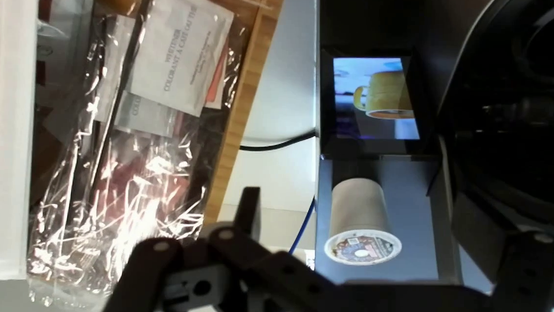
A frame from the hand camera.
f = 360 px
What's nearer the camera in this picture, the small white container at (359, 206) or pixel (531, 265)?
pixel (531, 265)
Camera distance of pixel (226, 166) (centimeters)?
19.8 cm
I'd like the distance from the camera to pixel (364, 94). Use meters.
0.273 m
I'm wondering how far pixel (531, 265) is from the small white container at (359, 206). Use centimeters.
14.0 cm
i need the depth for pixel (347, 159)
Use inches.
9.3 in
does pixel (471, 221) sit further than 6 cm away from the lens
yes
